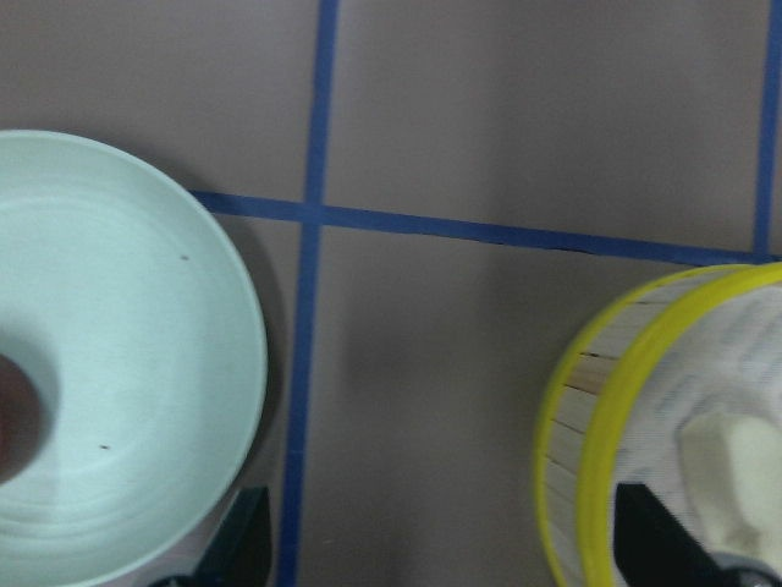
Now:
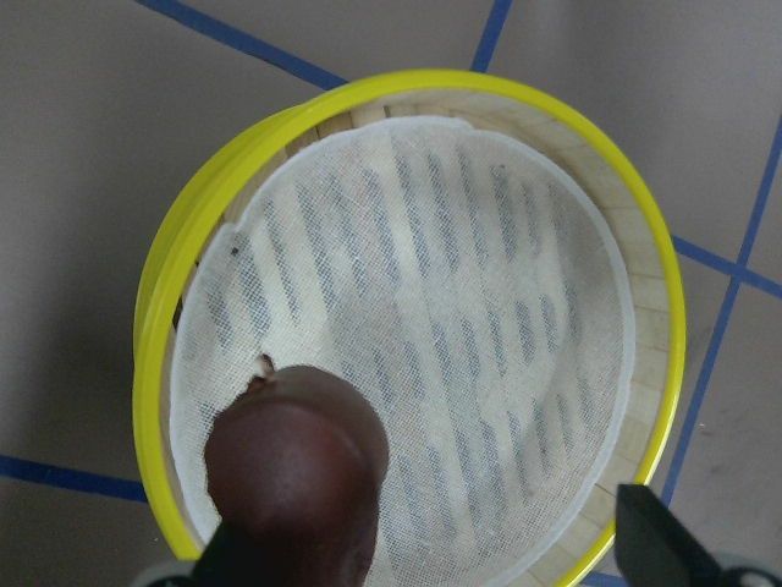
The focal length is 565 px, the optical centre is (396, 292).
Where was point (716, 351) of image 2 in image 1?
out of view
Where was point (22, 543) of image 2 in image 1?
out of view
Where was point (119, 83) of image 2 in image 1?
[456, 318]
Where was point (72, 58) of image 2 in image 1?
[413, 309]
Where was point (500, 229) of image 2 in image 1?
out of view
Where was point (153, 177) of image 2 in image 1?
[505, 397]
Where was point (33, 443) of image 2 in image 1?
out of view
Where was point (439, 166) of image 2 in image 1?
out of view
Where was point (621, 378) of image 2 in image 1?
out of view
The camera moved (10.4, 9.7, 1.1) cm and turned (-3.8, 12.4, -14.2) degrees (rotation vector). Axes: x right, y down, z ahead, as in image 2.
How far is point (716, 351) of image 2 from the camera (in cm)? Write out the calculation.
Same point in image 1: out of view, so can't triangulate
Depth: about 41.1 cm
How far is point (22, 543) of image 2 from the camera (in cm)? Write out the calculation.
Same point in image 1: out of view, so can't triangulate
Depth: about 27.9 cm
